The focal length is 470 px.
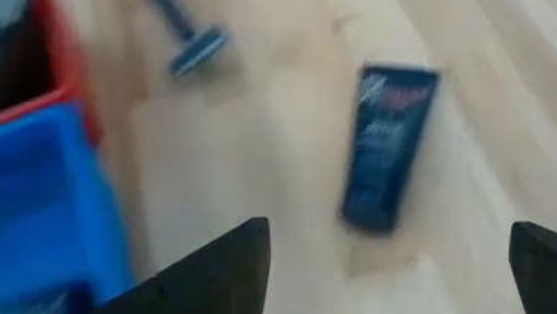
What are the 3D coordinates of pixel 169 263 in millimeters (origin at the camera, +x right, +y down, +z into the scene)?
(-51, 51, 232)

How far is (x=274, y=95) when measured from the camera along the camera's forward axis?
0.270 m

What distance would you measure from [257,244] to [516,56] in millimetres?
217

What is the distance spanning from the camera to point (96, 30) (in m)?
0.329

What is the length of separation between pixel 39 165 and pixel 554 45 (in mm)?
277

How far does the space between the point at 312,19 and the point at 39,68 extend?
157 mm

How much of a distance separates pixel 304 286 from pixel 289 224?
0.031 m

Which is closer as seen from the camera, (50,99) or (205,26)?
(50,99)

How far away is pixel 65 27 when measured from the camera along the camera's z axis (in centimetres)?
25.4

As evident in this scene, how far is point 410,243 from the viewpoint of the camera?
20.9 cm

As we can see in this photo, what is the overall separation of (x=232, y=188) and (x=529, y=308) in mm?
172

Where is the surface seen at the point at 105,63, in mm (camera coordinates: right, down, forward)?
(-107, -59, 311)

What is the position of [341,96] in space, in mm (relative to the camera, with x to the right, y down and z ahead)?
(36, -34, 259)

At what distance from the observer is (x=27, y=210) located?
10.03 inches

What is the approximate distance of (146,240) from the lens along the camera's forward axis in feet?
0.793

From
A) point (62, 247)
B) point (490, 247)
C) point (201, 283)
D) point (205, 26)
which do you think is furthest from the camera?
point (205, 26)

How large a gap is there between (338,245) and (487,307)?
0.234 feet

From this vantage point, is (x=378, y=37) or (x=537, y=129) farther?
(x=378, y=37)

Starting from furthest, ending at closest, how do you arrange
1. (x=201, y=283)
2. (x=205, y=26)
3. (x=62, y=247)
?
(x=205, y=26) → (x=62, y=247) → (x=201, y=283)

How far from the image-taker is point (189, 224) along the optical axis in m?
0.240

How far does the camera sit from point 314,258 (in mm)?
217

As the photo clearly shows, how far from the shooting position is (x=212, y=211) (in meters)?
0.241

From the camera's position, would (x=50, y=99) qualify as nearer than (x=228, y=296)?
No
